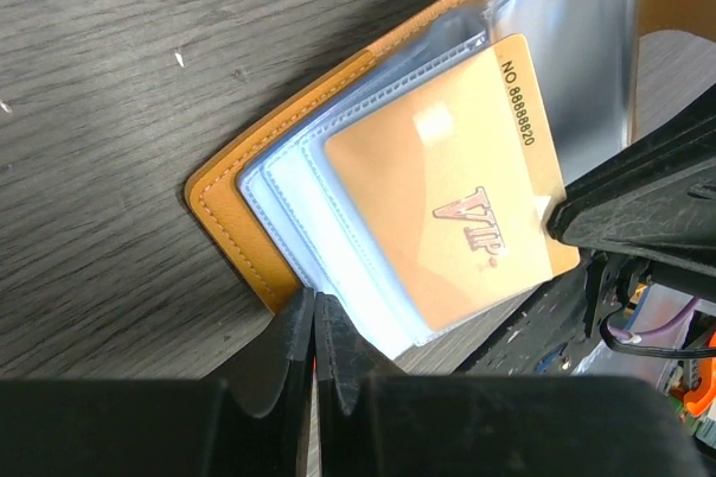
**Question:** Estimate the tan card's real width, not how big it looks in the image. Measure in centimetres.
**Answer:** About 5.4 centimeters.

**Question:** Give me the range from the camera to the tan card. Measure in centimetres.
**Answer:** About 13.3 centimeters.

